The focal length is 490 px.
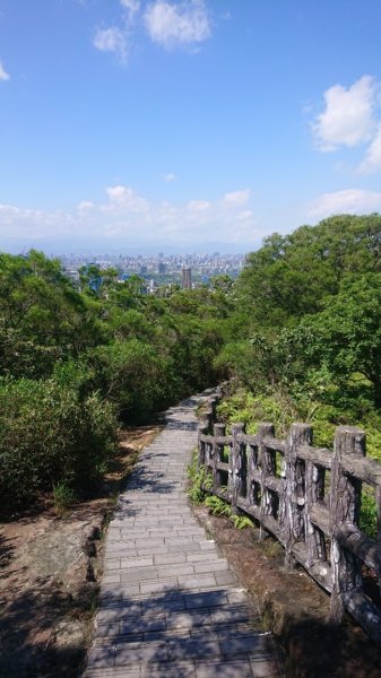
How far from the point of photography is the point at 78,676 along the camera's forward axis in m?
3.13

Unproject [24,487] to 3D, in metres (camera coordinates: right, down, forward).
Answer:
(-2.34, 2.09, 6.84)

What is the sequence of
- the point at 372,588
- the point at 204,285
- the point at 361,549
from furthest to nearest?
1. the point at 204,285
2. the point at 372,588
3. the point at 361,549

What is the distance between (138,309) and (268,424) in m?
17.8

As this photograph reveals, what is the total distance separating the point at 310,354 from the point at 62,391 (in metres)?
9.30

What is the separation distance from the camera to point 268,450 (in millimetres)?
4699

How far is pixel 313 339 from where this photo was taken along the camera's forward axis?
15328mm

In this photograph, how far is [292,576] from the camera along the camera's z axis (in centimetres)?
379

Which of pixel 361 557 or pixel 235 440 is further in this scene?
pixel 235 440

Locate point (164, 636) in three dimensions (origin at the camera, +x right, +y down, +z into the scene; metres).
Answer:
(-0.18, 2.08, 3.39)

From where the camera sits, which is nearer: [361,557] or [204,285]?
[361,557]

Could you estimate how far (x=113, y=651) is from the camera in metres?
3.26

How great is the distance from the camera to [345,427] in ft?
10.2

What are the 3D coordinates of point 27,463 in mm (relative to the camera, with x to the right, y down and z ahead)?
(-2292, 1759, 6848)

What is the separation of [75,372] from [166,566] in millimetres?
5667

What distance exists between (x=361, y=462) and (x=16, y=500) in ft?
18.1

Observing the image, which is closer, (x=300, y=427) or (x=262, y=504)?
(x=300, y=427)

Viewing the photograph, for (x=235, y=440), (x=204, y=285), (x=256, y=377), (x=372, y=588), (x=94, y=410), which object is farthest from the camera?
(x=204, y=285)

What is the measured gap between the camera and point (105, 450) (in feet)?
29.2

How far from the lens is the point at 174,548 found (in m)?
5.15

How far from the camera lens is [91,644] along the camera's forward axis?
3436 millimetres

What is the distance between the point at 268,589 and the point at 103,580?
5.51 ft

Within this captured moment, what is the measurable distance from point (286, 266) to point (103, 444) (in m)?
18.8
